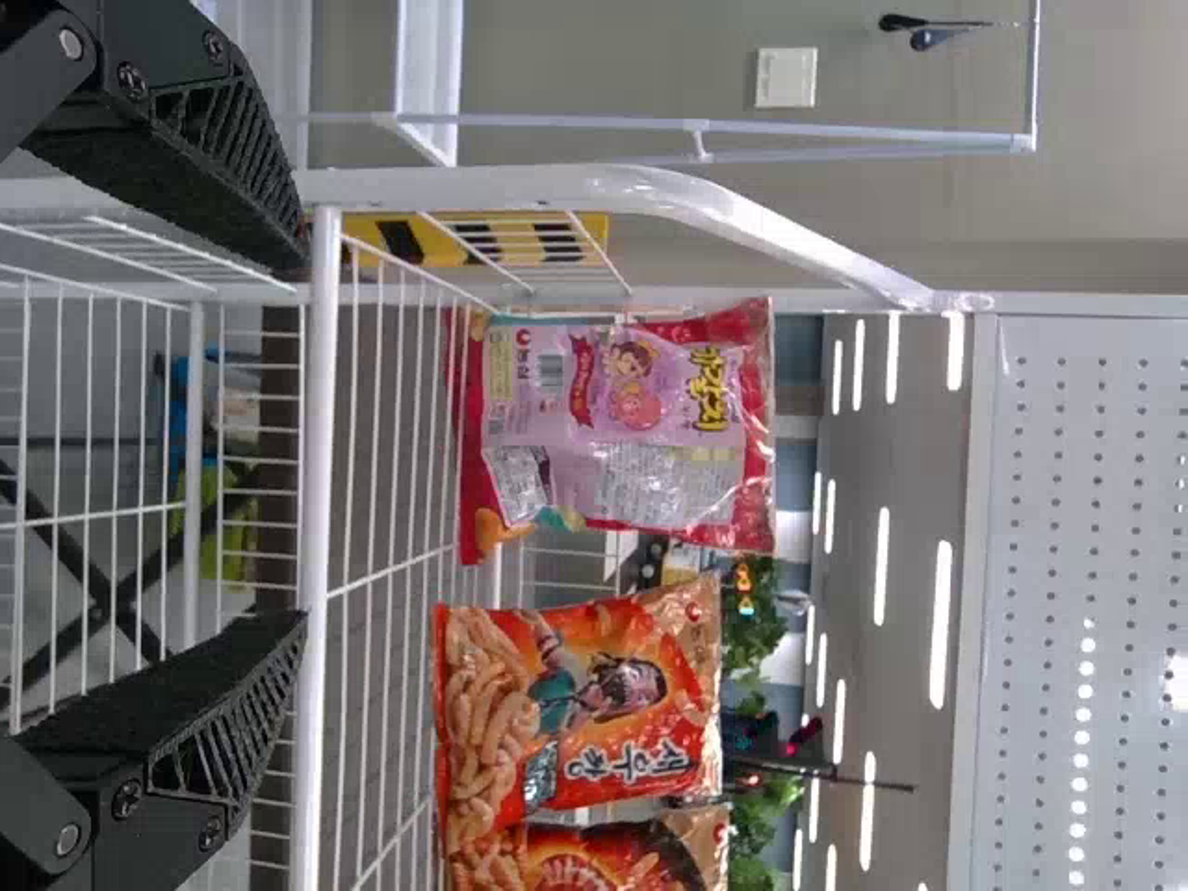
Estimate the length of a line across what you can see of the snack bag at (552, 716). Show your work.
Actual size ≈ 19.6 cm
Opposite edges: (437, 730), (719, 697)
Apparent size = √((719 - 437)² + (730 - 697)²) = 284 px
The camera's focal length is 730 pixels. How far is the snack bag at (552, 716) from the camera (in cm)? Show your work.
Depth = focal length · actual size / apparent size = 730 · 19.6 / 284 = 50.4 cm
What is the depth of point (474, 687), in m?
0.489
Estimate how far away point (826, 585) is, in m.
6.226
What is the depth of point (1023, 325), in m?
0.509
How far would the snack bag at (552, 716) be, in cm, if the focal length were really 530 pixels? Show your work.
Depth = focal length · actual size / apparent size = 530 · 19.6 / 284 = 36.6 cm
